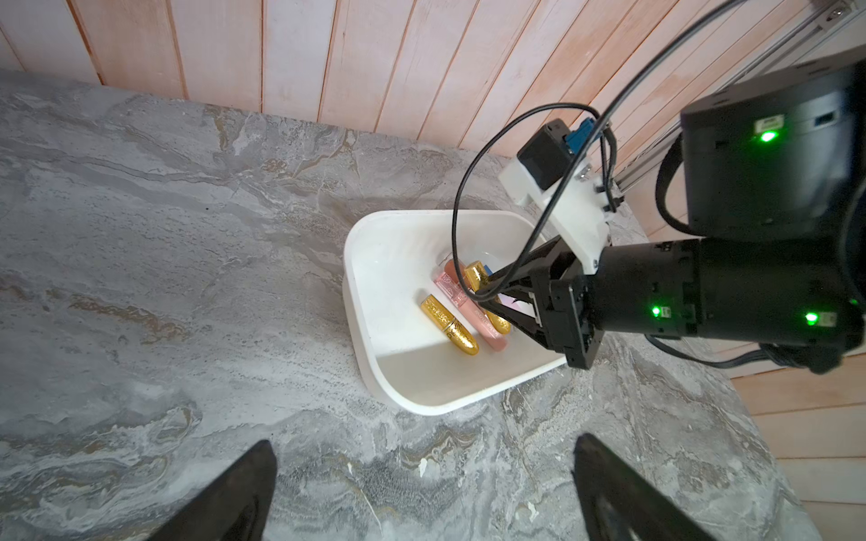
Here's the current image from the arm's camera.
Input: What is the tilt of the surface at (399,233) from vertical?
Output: 7 deg
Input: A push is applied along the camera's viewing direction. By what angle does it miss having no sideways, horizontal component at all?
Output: 40 deg
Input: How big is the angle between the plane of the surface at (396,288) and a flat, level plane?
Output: 2 deg
